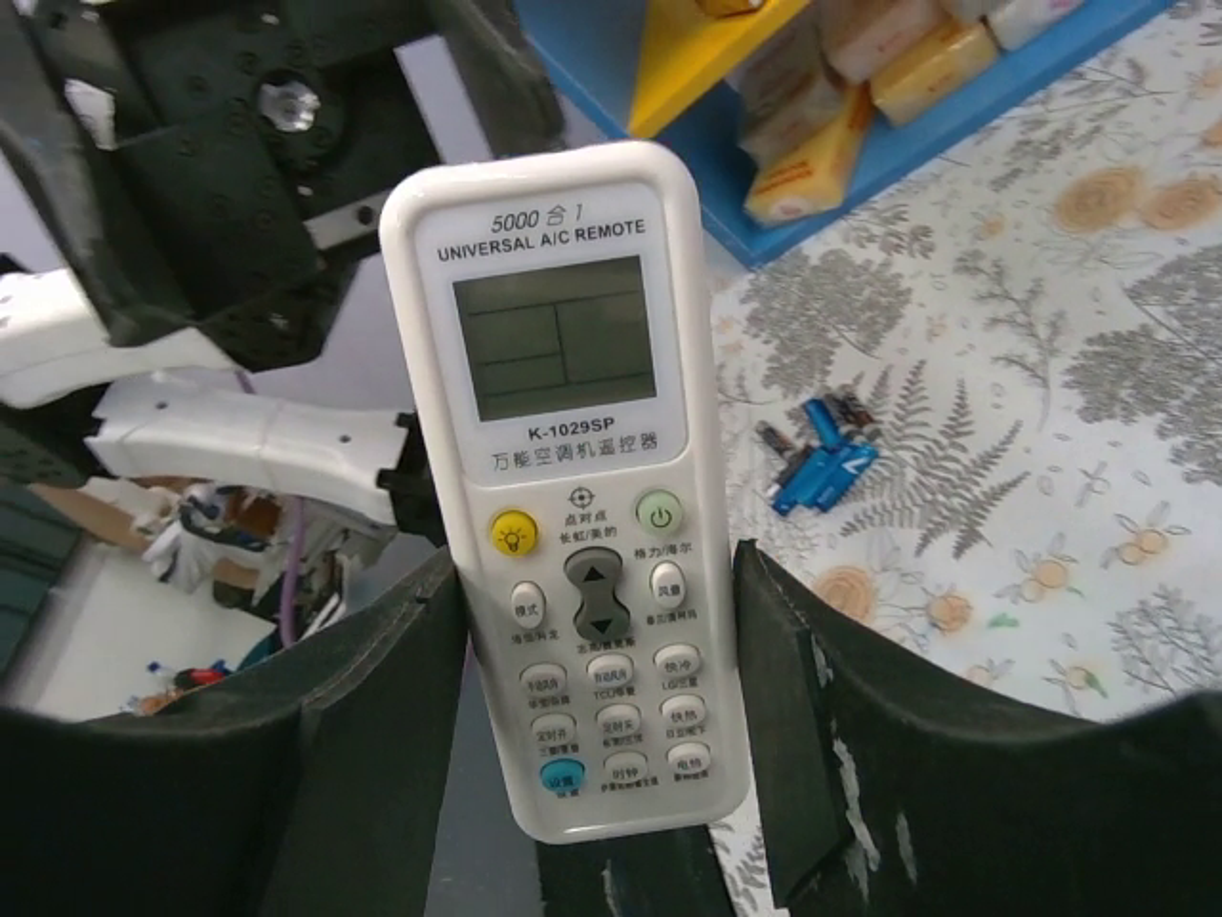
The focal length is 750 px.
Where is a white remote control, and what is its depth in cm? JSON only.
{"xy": [548, 291], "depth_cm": 11.3}
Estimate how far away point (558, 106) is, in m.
0.158
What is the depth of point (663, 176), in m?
0.110
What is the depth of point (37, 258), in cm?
66.3
